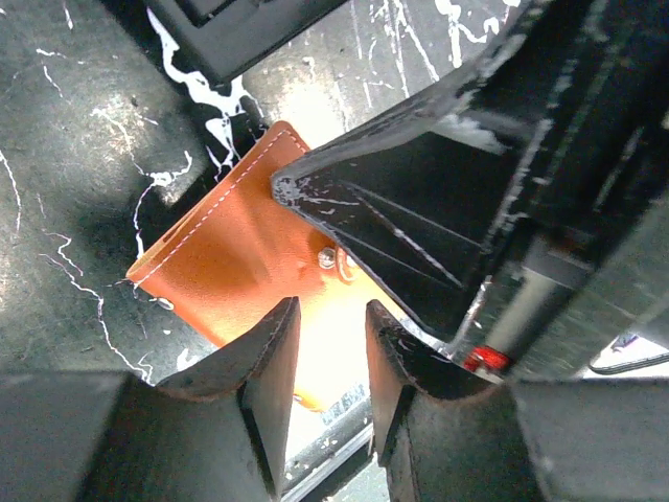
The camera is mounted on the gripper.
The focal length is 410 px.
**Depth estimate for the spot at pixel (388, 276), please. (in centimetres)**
13 centimetres

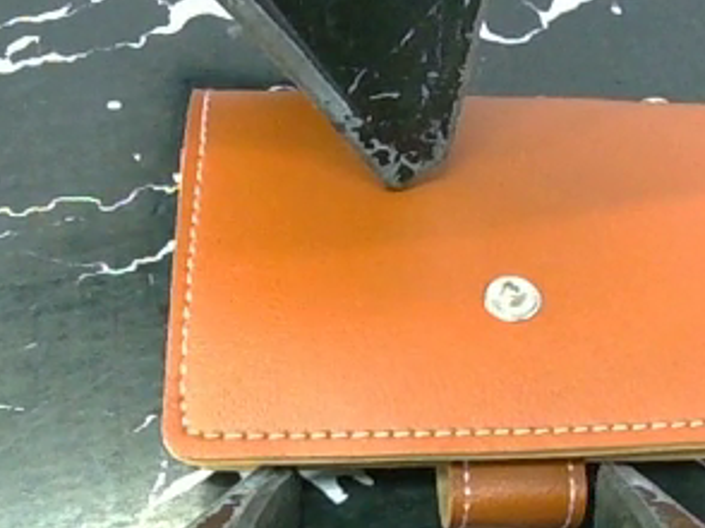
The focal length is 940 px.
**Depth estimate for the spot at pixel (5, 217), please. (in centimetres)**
18 centimetres

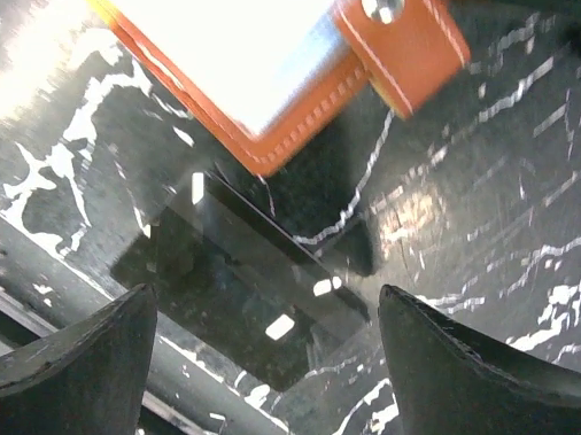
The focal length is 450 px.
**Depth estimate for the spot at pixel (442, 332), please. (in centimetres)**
10 centimetres

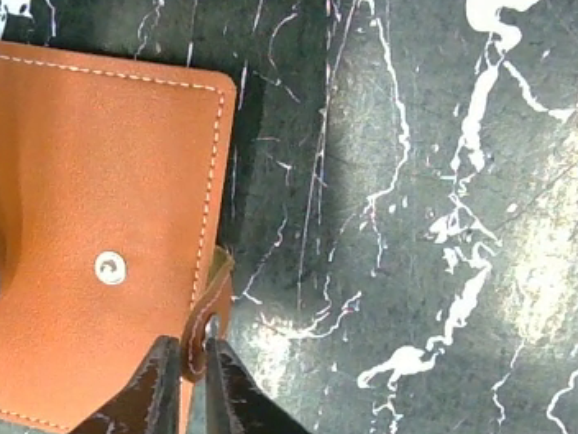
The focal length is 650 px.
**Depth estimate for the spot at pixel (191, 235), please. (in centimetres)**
16 centimetres

